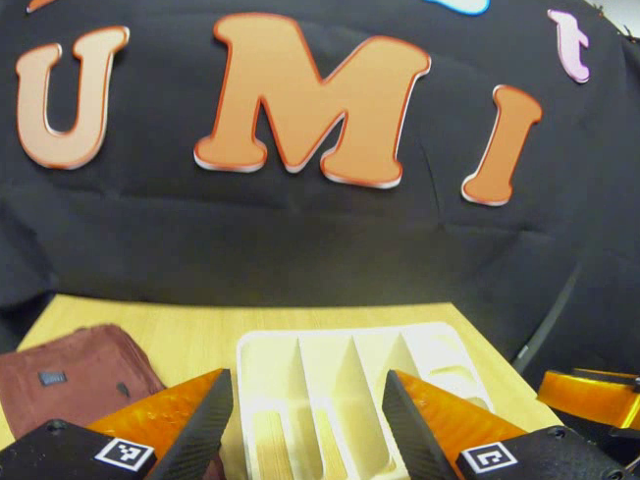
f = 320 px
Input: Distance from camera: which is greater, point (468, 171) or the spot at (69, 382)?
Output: point (468, 171)
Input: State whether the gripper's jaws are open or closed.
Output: The gripper's jaws are open.
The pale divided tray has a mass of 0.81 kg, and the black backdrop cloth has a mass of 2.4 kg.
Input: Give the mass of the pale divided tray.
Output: 0.81 kg
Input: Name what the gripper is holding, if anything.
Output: Nothing
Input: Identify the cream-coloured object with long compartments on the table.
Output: It is a divided tray, like a cutlery organiser.
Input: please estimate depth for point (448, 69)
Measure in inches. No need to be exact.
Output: approximately 17 in
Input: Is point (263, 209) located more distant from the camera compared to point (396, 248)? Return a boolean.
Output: false
